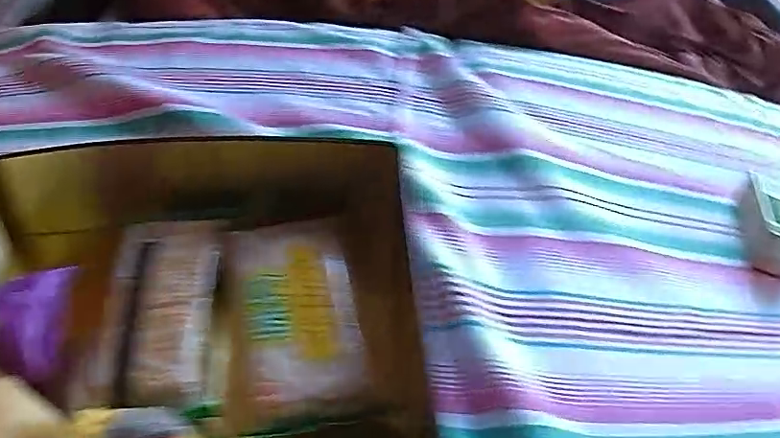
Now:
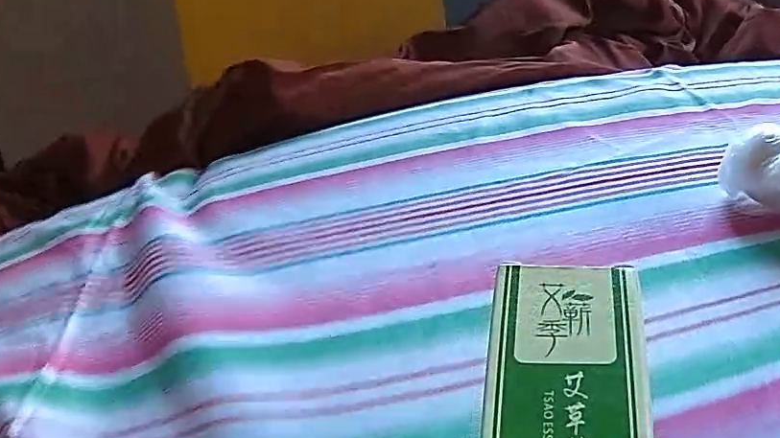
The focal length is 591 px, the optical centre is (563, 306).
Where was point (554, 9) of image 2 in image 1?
[683, 22]
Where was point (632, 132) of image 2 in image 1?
[736, 133]
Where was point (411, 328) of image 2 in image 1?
[646, 191]
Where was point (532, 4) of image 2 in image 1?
[671, 12]
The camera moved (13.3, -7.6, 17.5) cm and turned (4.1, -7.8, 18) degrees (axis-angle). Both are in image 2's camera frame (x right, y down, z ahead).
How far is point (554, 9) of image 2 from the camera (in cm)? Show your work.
In image 1: (683, 22)
Lens distortion: too large to triangulate
Depth by eye ≈ 46.3 cm
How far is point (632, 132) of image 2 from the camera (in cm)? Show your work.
In image 1: (736, 133)
Lens distortion: too large to triangulate
Depth by eye ≈ 29.6 cm
